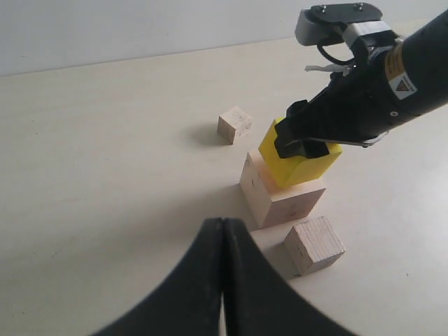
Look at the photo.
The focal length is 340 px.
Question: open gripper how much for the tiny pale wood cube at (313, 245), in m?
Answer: 0.065

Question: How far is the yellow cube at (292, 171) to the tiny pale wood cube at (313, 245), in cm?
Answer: 9.8

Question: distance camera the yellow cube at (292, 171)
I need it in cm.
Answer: 38.4

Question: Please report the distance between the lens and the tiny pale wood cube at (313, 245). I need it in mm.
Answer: 412

